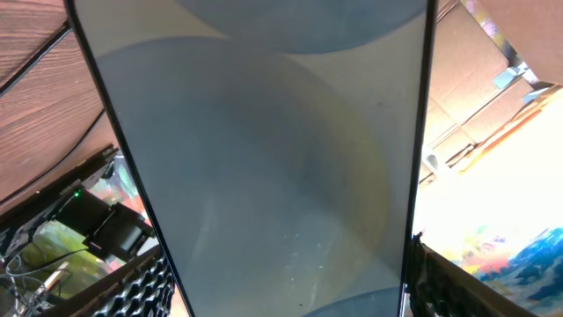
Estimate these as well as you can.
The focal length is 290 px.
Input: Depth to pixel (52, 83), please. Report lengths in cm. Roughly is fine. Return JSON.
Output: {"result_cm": 28}
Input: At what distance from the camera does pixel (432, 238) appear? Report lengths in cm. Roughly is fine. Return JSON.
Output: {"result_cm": 119}
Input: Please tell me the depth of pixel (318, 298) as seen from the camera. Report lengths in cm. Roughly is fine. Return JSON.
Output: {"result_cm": 9}
